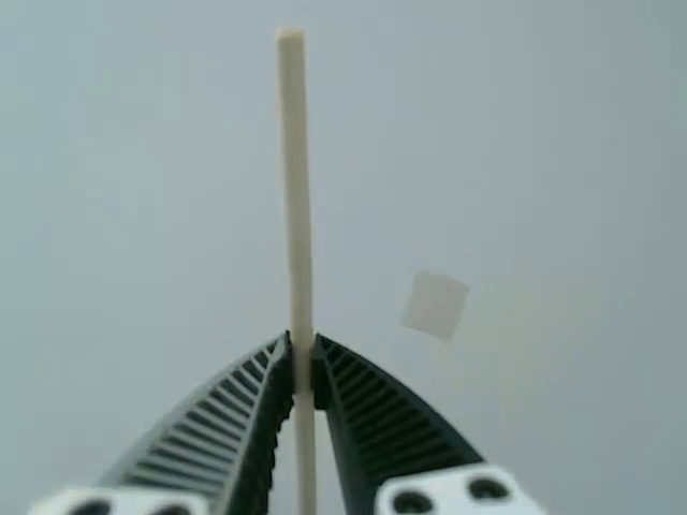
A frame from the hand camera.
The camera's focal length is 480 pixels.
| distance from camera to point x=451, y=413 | 18.7 inches |
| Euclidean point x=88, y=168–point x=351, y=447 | 15.9 inches |
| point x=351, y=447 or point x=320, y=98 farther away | Point x=320, y=98 |
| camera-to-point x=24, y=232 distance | 15.9 inches |
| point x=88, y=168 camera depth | 16.2 inches |
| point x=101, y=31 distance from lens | 16.1 inches |
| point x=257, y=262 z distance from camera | 17.3 inches |
